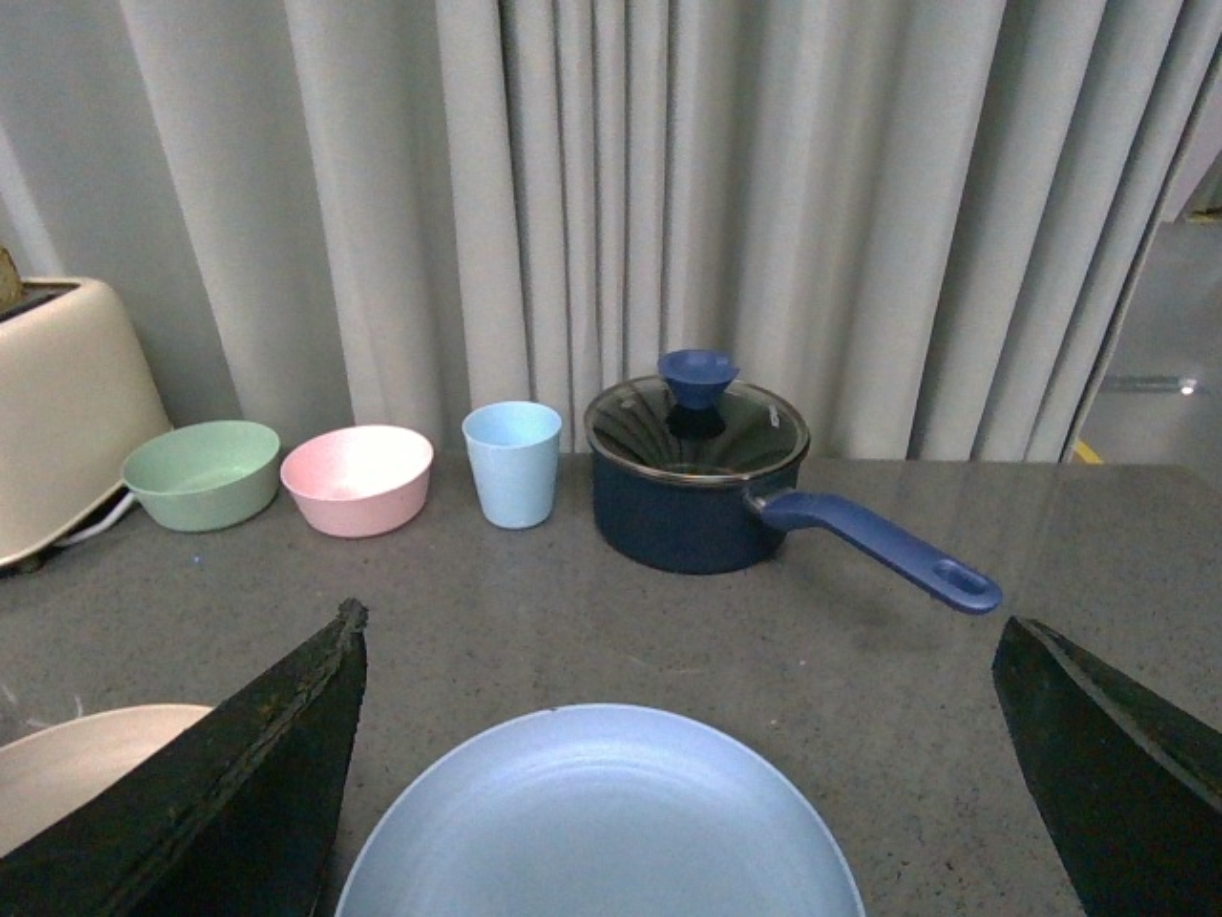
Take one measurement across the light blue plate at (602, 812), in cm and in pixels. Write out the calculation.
Physical span ≈ 20.2 cm
Edge pixels: (388, 810), (816, 810)
Span in pixels = 816 - 388 = 428 px
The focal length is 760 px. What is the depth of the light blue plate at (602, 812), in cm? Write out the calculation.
Distance from the camera = focal length × physical span / span in pixels = 760 × 20.2 / 428 = 35.9 cm
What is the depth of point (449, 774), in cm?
37.6
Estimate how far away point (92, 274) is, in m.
0.629
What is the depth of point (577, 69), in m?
0.529
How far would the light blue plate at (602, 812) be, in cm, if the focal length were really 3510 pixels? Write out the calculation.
Distance from the camera = focal length × physical span / span in pixels = 3510 × 20.2 / 428 = 165.7 cm
